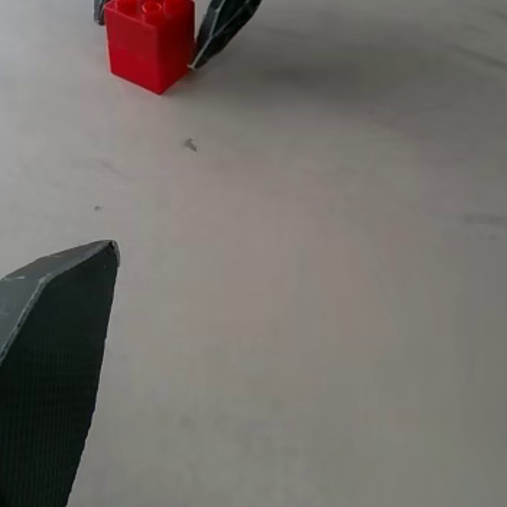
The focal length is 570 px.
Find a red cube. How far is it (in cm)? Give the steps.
Location: (148, 19)
Endpoints: (107, 36), (192, 36)
Size in pixels = 192 − 107 = 85 px
Real size ≈ 3.8 cm
Distance = focal length × real size / size in pixels = 570 × 3.8 / 85 = 25.5 cm
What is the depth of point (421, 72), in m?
0.29
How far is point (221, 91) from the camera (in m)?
0.26
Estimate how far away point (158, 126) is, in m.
0.24
